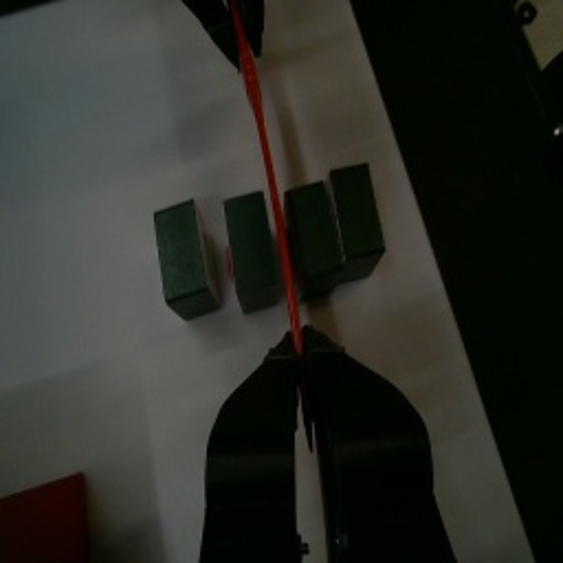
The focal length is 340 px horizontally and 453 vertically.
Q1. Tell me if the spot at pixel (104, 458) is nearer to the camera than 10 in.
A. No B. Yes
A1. B.

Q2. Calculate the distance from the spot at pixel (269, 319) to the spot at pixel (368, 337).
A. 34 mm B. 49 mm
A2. B.

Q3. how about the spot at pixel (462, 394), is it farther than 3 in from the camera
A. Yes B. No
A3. A.

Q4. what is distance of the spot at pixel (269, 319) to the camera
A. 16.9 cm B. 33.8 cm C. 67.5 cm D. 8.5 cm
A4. A.

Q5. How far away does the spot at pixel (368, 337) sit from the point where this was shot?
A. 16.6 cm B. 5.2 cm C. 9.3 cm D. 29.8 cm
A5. A.

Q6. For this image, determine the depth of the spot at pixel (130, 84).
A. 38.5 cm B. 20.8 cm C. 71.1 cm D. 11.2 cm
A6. B.

